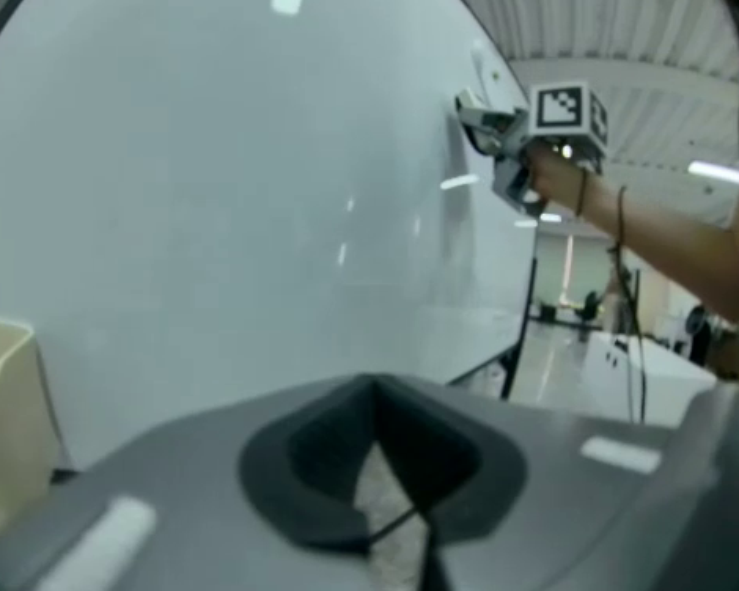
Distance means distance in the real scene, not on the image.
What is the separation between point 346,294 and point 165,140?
0.215 metres

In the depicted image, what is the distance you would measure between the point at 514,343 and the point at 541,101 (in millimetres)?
761

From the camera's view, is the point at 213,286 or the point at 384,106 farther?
the point at 384,106

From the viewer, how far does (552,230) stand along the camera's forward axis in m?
4.331

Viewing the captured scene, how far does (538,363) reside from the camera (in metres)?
3.415

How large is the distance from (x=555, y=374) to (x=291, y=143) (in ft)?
14.429

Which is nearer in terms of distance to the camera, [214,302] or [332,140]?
[214,302]

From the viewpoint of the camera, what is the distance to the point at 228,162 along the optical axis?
6.04 inches

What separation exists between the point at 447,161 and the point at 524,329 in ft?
2.473

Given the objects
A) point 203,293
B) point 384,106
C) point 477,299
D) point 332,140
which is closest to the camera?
point 203,293

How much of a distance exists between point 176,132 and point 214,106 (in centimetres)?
3.8

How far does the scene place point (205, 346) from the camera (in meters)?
0.175

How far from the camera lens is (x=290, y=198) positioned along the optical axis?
194 mm

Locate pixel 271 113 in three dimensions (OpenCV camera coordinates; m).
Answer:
(-0.088, -0.156, 0.161)

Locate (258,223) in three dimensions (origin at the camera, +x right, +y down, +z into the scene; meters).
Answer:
(-0.094, -0.058, 0.182)

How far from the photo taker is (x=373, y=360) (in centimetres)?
30.3

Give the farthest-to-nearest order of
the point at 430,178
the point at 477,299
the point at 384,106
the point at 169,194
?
the point at 477,299 → the point at 430,178 → the point at 384,106 → the point at 169,194

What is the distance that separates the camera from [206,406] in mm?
184

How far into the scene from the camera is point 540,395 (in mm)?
2765

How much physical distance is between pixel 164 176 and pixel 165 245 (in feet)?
0.169

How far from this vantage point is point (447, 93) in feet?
0.979

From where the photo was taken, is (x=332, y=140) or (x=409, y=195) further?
(x=409, y=195)

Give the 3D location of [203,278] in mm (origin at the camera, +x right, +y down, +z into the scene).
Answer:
(-130, -9, 165)
